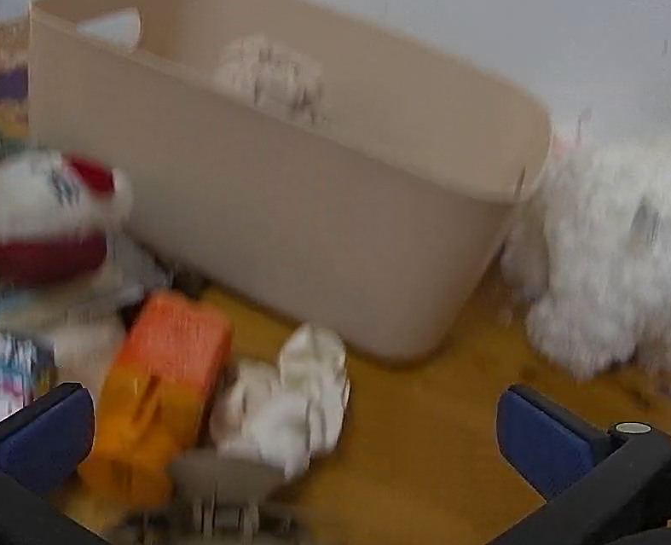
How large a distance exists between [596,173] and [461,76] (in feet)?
0.416

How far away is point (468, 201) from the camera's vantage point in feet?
0.871

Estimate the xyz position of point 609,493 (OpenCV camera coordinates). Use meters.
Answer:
(0.035, 0.028, 0.072)

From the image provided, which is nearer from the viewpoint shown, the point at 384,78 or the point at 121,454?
the point at 121,454

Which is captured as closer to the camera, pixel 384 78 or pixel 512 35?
pixel 384 78

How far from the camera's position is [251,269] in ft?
1.079

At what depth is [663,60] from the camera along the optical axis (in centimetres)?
46.4

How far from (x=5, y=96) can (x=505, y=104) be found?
394 mm

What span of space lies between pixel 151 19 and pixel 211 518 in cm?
37.4

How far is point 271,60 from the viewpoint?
1.147 ft

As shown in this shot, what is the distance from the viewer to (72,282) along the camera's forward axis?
0.240 metres

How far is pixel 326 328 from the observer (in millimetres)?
334

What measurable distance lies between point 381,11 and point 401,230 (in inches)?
12.74

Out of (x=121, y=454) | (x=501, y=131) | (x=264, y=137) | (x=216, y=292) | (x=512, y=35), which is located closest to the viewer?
(x=121, y=454)

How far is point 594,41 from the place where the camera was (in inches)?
18.81

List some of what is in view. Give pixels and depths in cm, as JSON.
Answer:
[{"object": "orange plastic bottle", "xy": [160, 396], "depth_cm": 22.4}, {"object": "cream crumpled cloth", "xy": [292, 404], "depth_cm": 24.4}]

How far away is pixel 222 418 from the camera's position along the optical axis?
241 millimetres

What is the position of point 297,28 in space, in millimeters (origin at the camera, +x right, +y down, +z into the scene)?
(-28, -187, 459)
